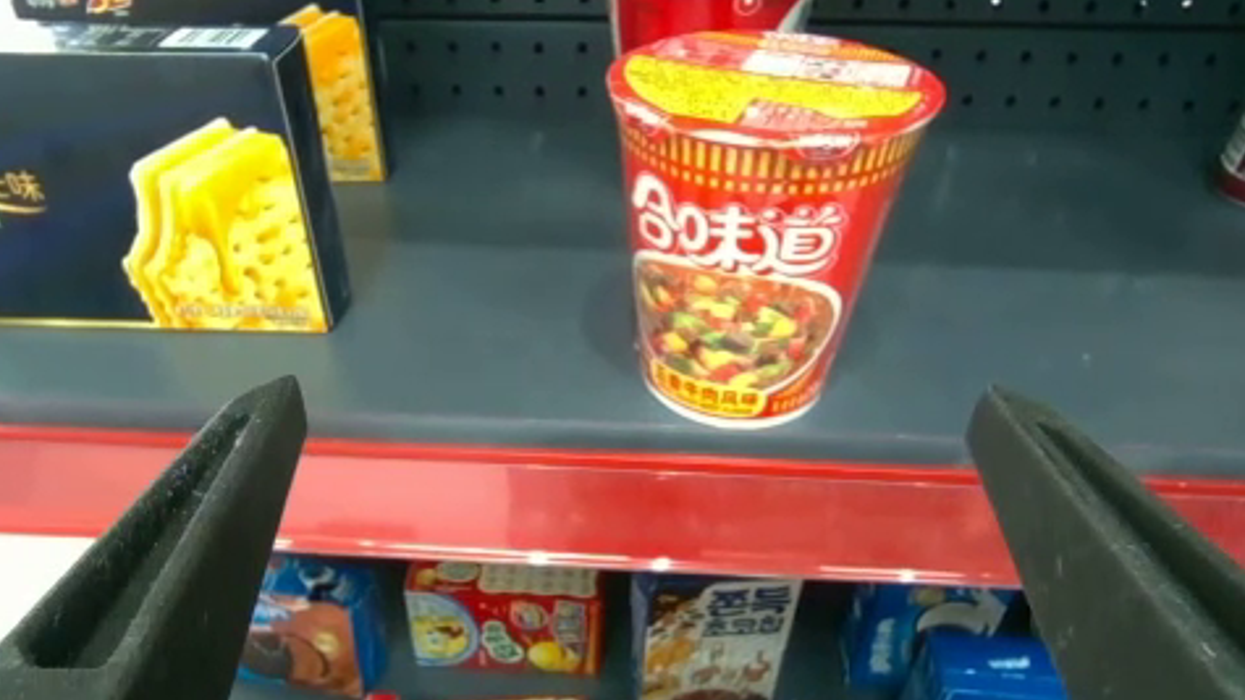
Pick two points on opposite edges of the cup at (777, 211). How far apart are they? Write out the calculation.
True size ≈ 12.3 cm
Edge pixels: (777, 32), (777, 420)
Apparent size = 420 - 32 = 388 px
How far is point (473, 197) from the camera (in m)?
0.414
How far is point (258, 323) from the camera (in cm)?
32.3
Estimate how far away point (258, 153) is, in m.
0.282
